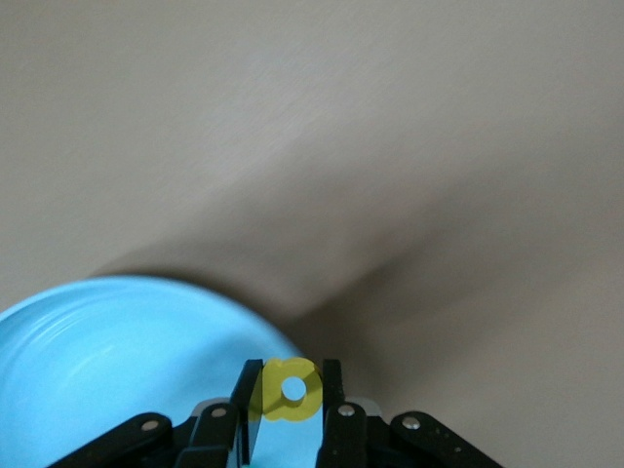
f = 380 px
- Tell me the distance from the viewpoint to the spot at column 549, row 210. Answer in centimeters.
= 19.1
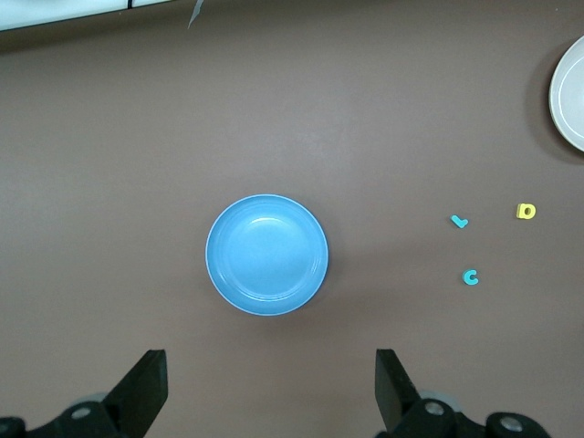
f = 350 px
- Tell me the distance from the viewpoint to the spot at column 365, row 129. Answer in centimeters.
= 56.9
